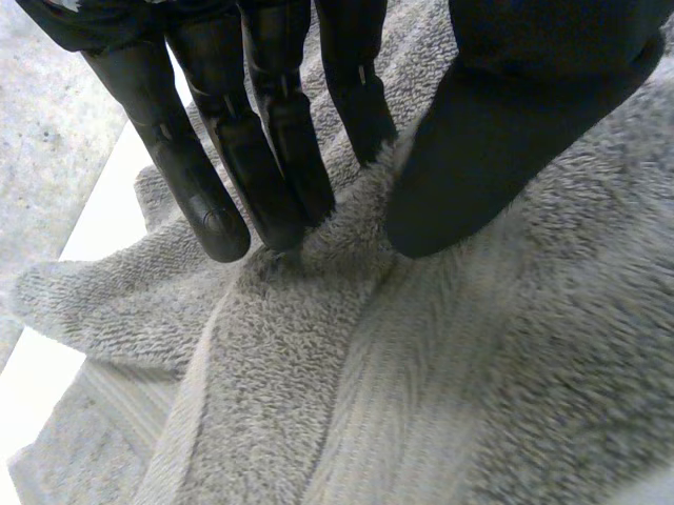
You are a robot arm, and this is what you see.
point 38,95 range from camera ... 54.5 centimetres
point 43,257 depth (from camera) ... 50.8 centimetres
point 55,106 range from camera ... 55.8 centimetres
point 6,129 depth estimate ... 50.8 centimetres
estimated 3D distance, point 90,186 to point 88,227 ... 9.8 centimetres
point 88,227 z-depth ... 50.4 centimetres
